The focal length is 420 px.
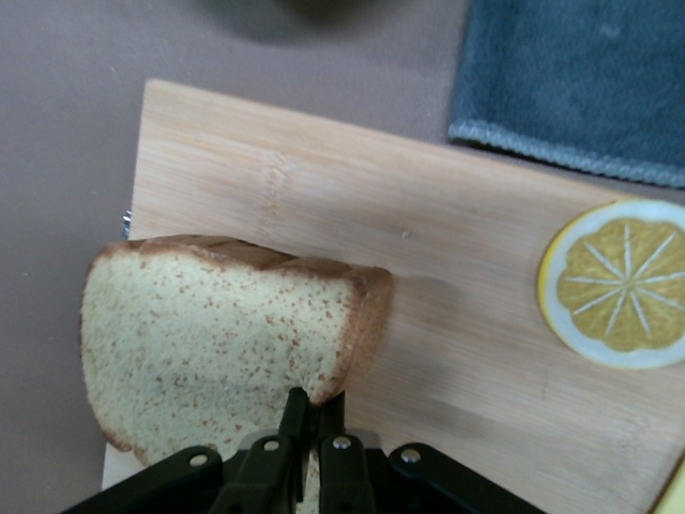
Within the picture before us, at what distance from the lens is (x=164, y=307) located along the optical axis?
0.527 feet

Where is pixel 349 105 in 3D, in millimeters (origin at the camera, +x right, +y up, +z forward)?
(2, 62, 167)

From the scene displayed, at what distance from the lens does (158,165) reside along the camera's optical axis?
0.184 meters

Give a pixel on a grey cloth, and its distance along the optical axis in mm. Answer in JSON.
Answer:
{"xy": [578, 79], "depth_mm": 141}

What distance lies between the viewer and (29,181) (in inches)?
8.69

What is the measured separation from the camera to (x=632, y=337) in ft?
0.466

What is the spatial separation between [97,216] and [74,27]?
9.0 centimetres

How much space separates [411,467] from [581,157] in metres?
0.117

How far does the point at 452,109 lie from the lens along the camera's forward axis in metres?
0.150

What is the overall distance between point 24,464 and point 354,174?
28.7cm

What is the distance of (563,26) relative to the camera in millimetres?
139

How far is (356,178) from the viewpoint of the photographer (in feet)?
0.529

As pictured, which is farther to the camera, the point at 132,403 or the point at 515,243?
the point at 132,403

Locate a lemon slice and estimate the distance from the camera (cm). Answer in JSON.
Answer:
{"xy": [613, 281], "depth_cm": 14.0}

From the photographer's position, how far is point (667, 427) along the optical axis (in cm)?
14.7

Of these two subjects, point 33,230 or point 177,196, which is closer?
point 177,196

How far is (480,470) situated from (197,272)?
0.139 m

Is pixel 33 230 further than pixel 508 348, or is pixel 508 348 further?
pixel 33 230

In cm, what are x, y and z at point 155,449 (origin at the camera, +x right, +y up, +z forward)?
(-8.1, -8.1, 17.5)
